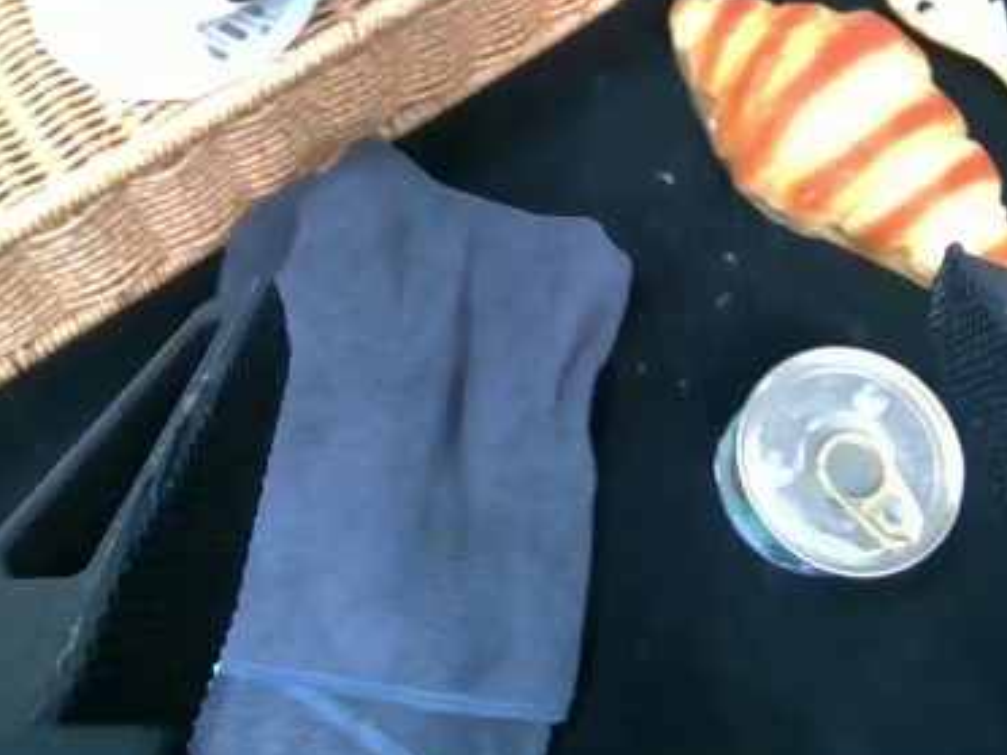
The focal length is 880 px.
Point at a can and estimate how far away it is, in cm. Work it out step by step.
Location: (840, 455)
Opposite edges: (839, 347), (839, 575)
Size in the image = 575 - 347 = 228 px
Physical size ≈ 6.6 cm
Depth = focal length · physical size / size in the image = 880 · 6.6 / 228 = 25.5 cm
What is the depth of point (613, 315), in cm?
28.9
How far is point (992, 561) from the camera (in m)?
0.278
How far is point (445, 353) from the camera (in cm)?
27.1
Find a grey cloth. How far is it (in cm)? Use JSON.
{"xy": [388, 694], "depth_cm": 24.5}
